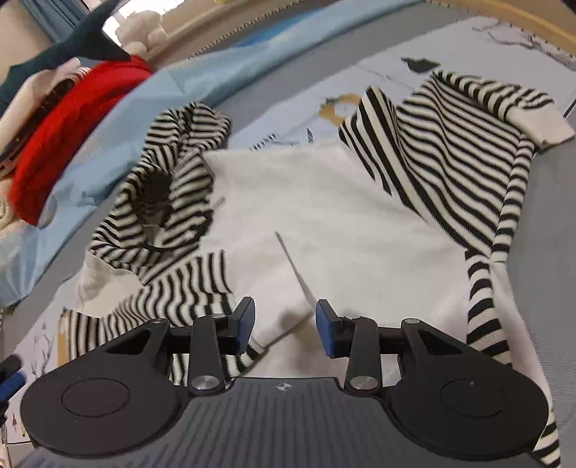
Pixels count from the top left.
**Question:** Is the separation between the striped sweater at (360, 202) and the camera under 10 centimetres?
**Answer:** No

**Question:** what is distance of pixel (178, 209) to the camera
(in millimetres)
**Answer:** 321 millimetres, roughly.

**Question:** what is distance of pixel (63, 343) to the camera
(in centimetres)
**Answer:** About 35.5 centimetres from the camera.

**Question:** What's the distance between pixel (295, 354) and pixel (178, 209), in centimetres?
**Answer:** I'd say 22.9 centimetres.

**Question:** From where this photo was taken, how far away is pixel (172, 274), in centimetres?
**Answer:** Pixel (172, 274) sits about 28.7 centimetres away.

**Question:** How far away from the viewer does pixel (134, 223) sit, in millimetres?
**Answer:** 316 millimetres or so.

